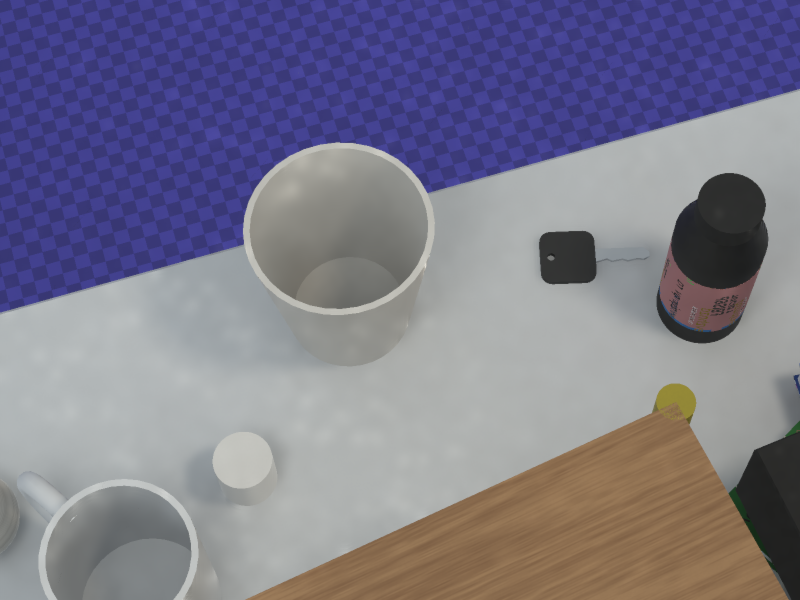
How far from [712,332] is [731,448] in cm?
5.7

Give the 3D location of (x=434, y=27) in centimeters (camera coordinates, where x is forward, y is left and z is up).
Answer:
(169.2, -3.3, 25.9)

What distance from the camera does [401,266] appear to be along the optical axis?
877 millimetres

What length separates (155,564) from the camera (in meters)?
0.837

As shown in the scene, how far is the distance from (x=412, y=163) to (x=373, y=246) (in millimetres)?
755

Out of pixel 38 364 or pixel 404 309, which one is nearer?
pixel 404 309

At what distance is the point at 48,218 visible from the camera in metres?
1.620

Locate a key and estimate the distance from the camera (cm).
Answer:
[578,256], 89.7 cm

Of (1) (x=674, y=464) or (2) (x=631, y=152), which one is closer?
(1) (x=674, y=464)

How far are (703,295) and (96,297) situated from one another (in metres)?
0.302

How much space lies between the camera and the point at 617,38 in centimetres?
168.1

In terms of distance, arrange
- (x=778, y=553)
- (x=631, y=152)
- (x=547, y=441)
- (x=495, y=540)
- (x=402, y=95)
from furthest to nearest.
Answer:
(x=402, y=95)
(x=631, y=152)
(x=547, y=441)
(x=778, y=553)
(x=495, y=540)

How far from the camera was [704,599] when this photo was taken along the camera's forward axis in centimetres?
60.6

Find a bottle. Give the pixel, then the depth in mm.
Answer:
[713,259], 802 mm

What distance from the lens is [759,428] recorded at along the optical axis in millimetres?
861

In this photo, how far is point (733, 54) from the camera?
5.482ft

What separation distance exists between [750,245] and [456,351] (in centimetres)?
16.1

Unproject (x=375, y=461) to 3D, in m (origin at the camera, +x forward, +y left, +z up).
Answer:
(0.859, 0.012, -0.078)

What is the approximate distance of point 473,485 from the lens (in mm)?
853
